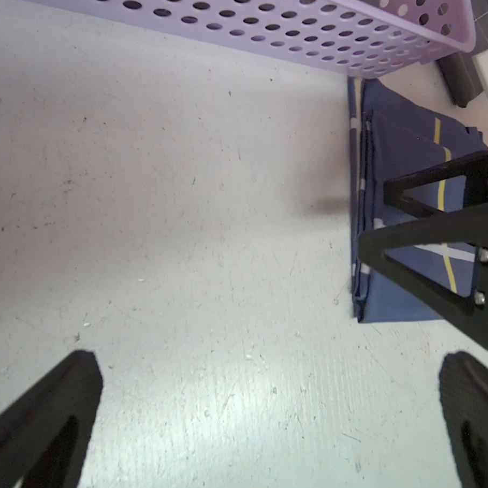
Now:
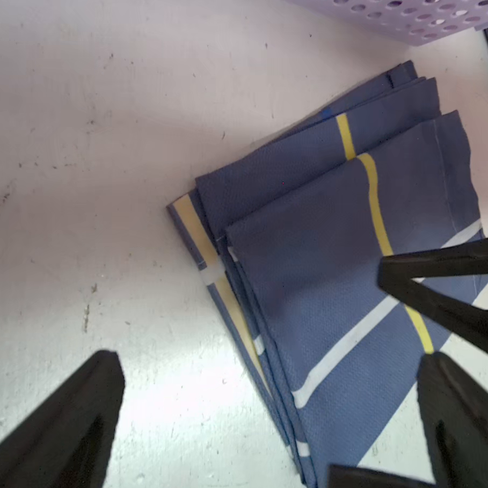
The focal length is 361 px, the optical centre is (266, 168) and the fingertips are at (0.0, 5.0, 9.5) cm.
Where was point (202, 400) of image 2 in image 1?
[186, 433]
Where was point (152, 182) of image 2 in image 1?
[127, 231]
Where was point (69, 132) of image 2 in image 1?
[47, 193]
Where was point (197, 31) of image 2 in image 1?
[164, 88]
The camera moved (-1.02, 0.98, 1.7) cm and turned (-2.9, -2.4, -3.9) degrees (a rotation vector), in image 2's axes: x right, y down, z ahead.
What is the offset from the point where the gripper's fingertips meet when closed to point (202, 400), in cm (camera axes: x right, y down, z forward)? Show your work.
Same point in image 1: (186, 433)
Lens distortion: small
With the camera's turn undone = (186, 433) rotated by (2.9, 2.4, 3.9) degrees = (188, 398)
Disparity in x = 188 - 202 = -14 px
Pixels from centre = 188 - 266 = -78 px
Depth = (focal length * move right - pixels from centre * move ahead) / disparity = (361 * (-1.02) - (-78) * 1.7) / (-14) = (-368.22 - (-132.6)) / (-14) = -235.62 / (-14) = 16.8 cm
Right of the camera ~ -3.0 cm
Down from the camera ~ 10.1 cm
From the fingertips = (right, down, depth) - fingertips = (-3.0, 10.1, 16.8) - (0.0, 5.0, 9.5) = (-3.0, 5.1, 7.3) cm
Between the fingers? no
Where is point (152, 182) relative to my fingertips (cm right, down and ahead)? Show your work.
Same point in image 1: (127, 231)
Lens distortion: small, but non-square pixels can throw off triangulation
Estimated depth ~ 16.7 cm
Right of the camera = (x - centre x) * depth / focal length = (152 - 266) * 16.7 / 361 = -5.3 cm
Down from the camera = (y - centre y) * depth / focal length = (182 - 168) * 16.7 / 361 = 0.6 cm
From the fingertips = (right, down, depth) - fingertips = (-5.3, 0.6, 16.7) - (0.0, 5.0, 9.5) = (-5.3, -4.4, 7.2) cm
Between the fingers? no
